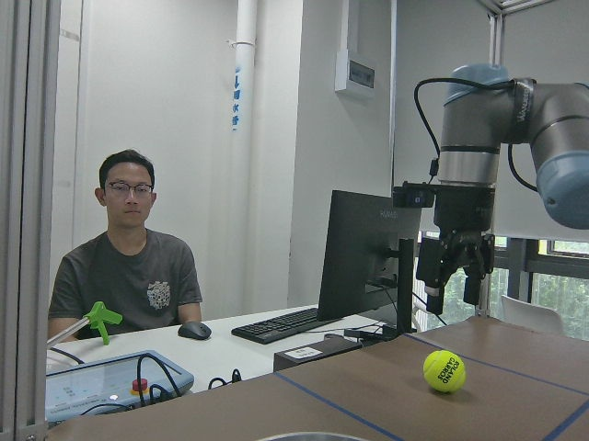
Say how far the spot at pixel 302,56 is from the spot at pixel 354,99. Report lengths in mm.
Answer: It comes to 499 mm.
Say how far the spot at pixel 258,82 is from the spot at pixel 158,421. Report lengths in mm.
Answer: It comes to 2338 mm.
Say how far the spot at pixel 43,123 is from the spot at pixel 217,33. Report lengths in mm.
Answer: It comes to 2542 mm.
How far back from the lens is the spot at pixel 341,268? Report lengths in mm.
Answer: Maybe 1040 mm.
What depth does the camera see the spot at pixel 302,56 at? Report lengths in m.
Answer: It's about 2.414 m away.
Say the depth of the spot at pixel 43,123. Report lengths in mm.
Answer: It's roughly 495 mm from the lens.
